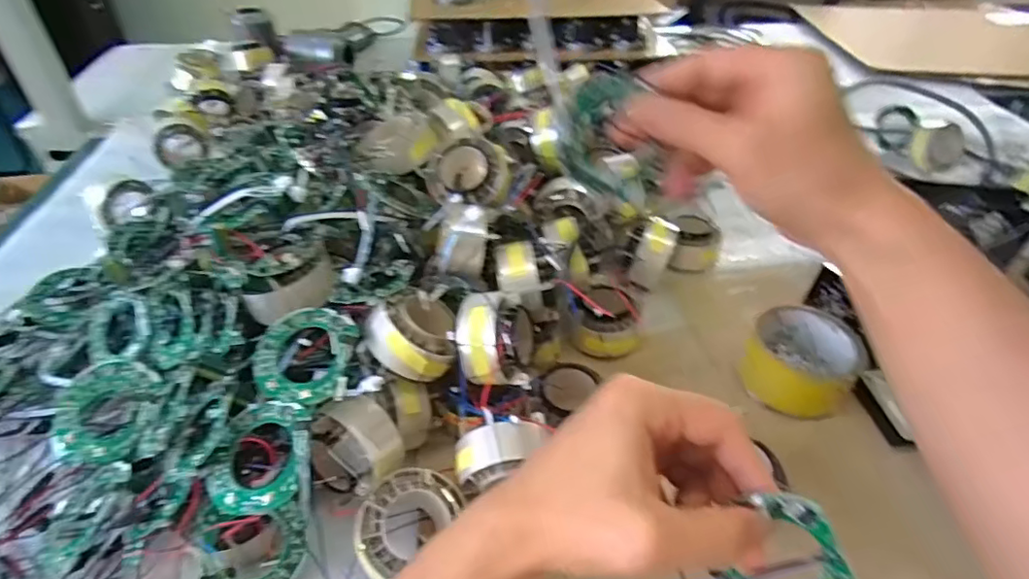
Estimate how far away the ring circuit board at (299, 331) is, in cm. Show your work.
Edges: (252, 357), (352, 357)
Real size ≈ 6.5 cm
Size in pixels = 352 − 252 = 100 px
Focal length ≈ 560 px
Distance from the camera = focal length × real size ÷ size in pixels = 560 × 6.5 ÷ 100 = 36.4 cm
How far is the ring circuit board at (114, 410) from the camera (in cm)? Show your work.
Edges: (55, 410), (157, 410)
Real size ≈ 6.8 cm
Size in pixels = 157 − 55 = 102 px
Distance from the camera = focal length × real size ÷ size in pixels = 560 × 6.8 ÷ 102 = 37.3 cm
